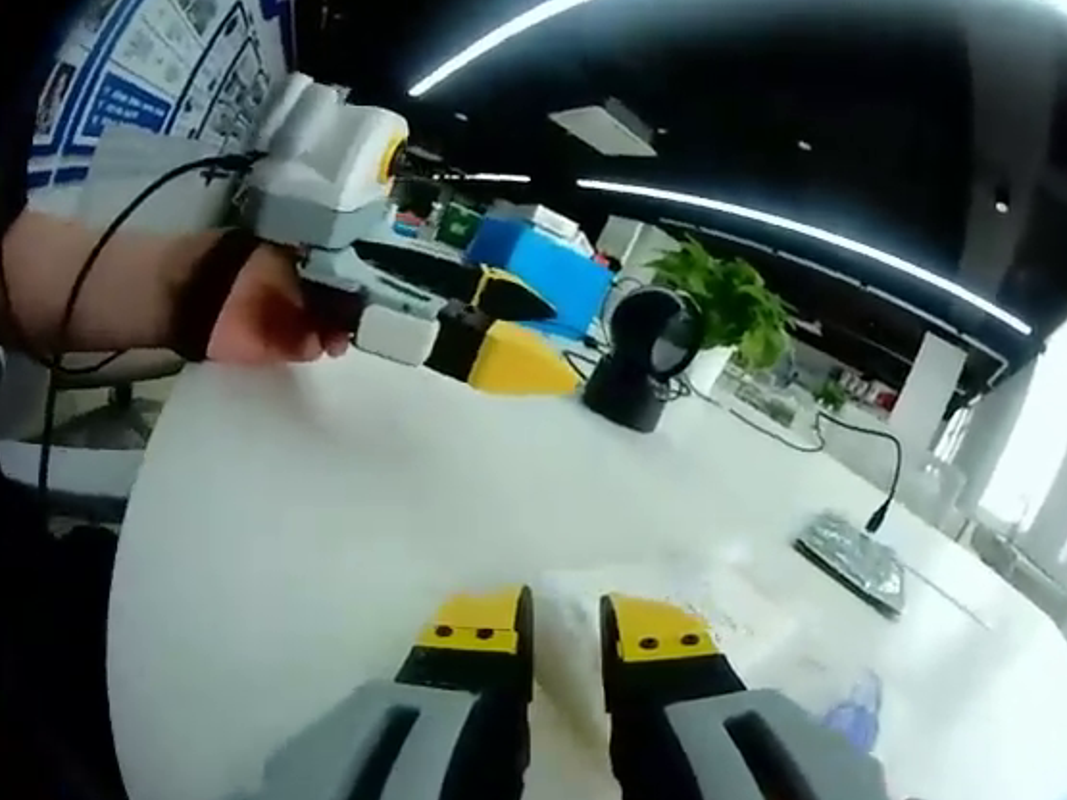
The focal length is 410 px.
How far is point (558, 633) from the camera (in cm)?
12.2
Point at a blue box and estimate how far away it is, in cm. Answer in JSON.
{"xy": [568, 277], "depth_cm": 67.2}
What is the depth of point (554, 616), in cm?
13.0
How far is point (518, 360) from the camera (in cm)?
16.8
